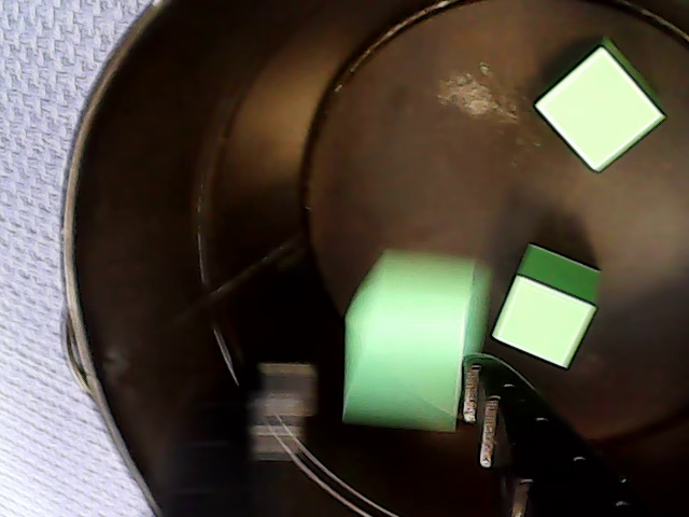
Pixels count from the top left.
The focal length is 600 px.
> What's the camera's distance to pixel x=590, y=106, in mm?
148 millimetres
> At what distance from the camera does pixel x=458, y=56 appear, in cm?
16.6 centimetres
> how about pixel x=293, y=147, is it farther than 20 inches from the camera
no
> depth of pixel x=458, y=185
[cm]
18.5 centimetres
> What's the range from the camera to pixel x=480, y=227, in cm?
18.8 centimetres
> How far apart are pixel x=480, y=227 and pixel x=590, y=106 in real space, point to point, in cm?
5.7 centimetres
